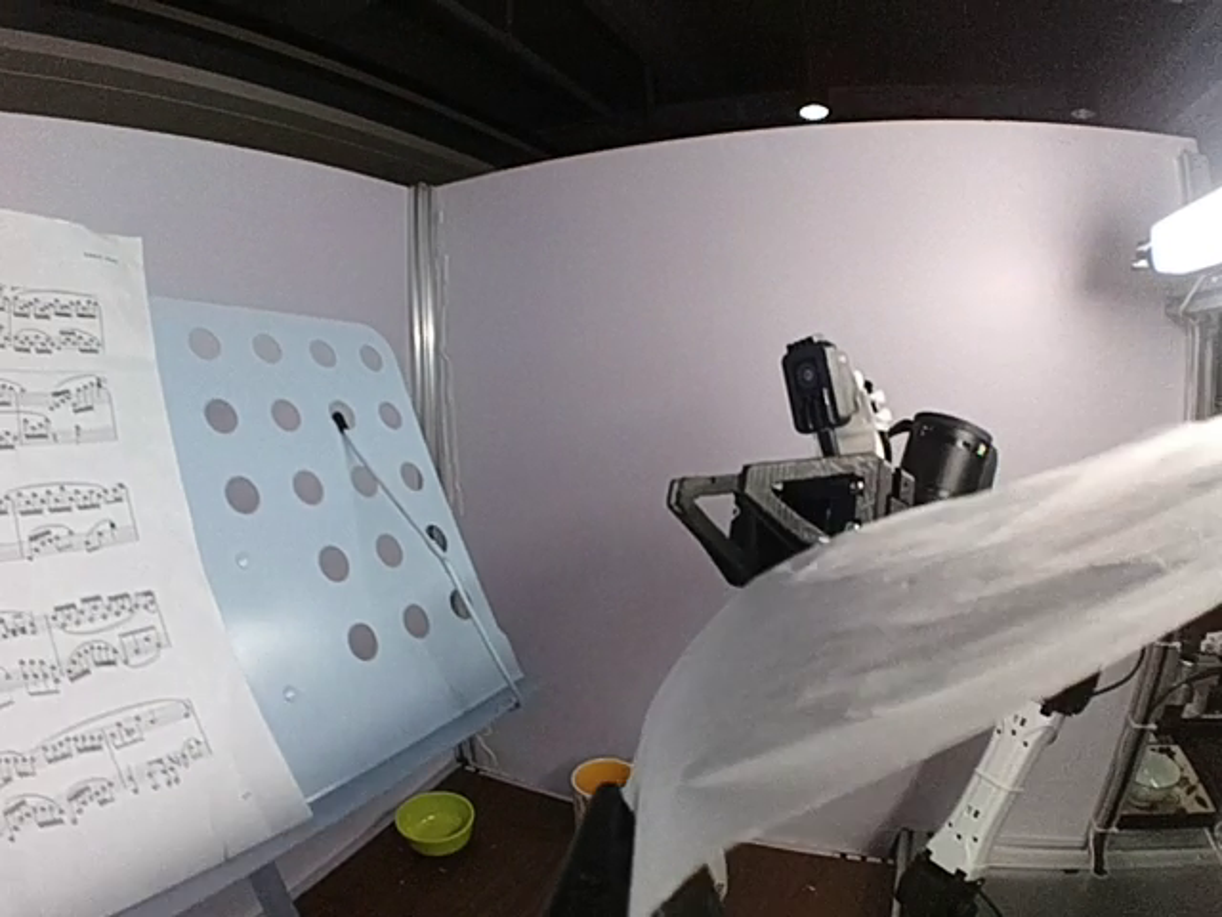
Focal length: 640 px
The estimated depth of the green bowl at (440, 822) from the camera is 32 inches.
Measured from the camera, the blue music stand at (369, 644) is 12 inches away.
